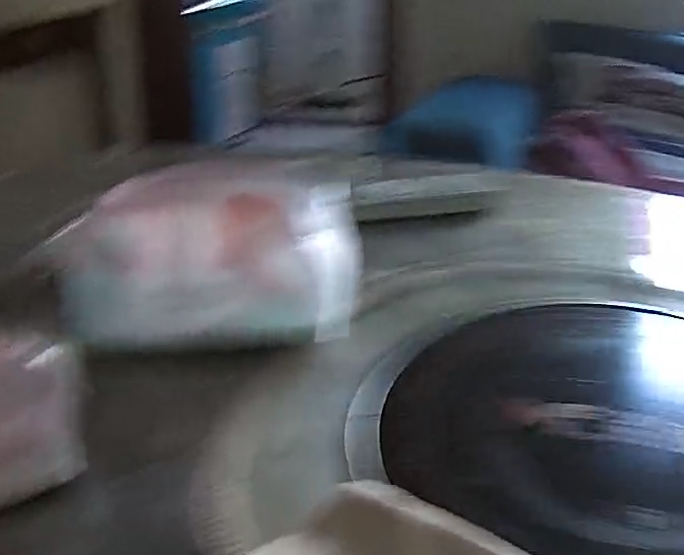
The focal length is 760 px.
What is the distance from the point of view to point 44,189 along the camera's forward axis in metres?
0.589

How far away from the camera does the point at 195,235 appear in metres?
0.312

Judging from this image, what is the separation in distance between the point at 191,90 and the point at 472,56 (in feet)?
3.176

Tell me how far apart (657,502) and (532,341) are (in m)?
0.114

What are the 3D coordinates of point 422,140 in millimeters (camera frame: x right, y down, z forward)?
(128, -229, 1241)

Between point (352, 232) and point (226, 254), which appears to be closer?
point (226, 254)

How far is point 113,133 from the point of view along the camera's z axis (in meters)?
2.319

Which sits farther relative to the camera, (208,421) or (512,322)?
(512,322)

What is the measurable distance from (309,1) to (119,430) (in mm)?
4177

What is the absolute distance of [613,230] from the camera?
0.462 m

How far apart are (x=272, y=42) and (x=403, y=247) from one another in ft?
12.620

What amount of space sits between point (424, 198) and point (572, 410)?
0.737ft

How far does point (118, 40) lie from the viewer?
2204mm

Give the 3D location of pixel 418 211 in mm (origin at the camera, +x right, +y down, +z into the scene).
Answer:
(48, -42, 480)

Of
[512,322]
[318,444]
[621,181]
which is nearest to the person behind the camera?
[318,444]

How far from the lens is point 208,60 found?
116.16 inches

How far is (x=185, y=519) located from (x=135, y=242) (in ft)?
0.429

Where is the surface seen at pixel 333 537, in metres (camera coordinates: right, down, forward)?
(-0.003, 0.072, 0.203)

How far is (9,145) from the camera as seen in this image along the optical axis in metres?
2.388

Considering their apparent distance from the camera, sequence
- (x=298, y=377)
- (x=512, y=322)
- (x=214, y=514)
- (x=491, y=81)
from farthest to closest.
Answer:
1. (x=491, y=81)
2. (x=512, y=322)
3. (x=298, y=377)
4. (x=214, y=514)

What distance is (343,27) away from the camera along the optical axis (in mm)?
4061

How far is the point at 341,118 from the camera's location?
12.286 ft

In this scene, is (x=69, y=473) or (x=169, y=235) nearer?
(x=69, y=473)
